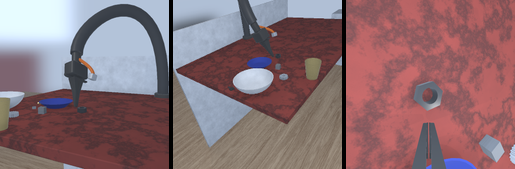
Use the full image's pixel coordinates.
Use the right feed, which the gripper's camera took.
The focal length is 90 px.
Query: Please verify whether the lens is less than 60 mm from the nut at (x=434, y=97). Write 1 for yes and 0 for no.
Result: 0
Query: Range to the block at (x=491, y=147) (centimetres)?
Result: 14.8 cm
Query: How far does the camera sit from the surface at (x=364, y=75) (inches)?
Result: 4.0 in
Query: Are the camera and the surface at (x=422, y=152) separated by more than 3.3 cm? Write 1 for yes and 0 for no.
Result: 1
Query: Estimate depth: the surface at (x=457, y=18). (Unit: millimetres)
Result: 146 mm
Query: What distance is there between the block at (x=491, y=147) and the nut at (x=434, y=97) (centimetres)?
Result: 13.0 cm
